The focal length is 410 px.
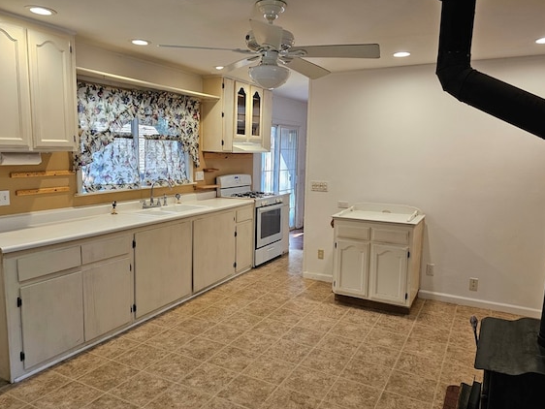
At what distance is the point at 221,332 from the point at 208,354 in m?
0.36

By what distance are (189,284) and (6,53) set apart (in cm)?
244

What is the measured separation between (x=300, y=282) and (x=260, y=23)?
329 cm

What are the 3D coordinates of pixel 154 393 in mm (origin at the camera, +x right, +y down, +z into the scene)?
(-737, 1186, 2528)

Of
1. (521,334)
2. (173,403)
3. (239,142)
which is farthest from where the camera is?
(239,142)

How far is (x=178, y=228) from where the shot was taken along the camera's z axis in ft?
12.5

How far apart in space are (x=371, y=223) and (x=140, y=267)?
215 cm

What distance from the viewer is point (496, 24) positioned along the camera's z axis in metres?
2.79

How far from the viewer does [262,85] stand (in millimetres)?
2550

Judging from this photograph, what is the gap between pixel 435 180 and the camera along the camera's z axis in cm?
421

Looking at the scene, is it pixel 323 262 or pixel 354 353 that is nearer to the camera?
pixel 354 353

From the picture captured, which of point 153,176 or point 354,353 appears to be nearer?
point 354,353

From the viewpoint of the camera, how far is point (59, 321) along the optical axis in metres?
2.81

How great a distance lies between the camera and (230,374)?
9.08 feet

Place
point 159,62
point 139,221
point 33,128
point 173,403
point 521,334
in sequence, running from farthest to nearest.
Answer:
point 159,62, point 139,221, point 33,128, point 173,403, point 521,334

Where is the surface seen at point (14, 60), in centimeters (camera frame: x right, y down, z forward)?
(-175, -97, 273)

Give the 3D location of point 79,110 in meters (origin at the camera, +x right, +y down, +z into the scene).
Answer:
(-1.66, -0.80, 3.47)

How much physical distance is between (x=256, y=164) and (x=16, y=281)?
425cm

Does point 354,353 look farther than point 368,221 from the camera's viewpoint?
No

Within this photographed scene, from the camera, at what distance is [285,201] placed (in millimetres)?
5814

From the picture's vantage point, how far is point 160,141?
4423mm

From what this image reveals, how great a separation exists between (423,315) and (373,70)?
2580 millimetres

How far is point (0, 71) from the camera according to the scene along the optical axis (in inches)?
105
